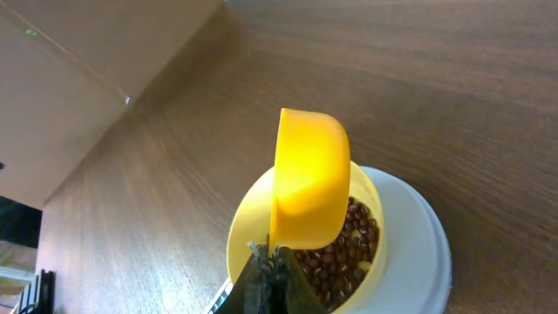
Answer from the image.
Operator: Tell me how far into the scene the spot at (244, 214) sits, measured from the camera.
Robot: The spot at (244, 214) sits about 233 millimeters away.
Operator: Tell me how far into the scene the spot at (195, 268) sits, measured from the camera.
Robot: The spot at (195, 268) sits about 342 millimeters away.
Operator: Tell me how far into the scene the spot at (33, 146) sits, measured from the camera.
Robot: The spot at (33, 146) sits about 747 millimeters away.
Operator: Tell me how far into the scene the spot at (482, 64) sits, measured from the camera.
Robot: The spot at (482, 64) sits about 275 millimeters away.
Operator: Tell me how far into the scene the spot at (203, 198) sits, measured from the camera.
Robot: The spot at (203, 198) sits about 406 millimeters away.
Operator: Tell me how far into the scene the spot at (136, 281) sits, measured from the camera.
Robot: The spot at (136, 281) sits about 391 millimeters away.
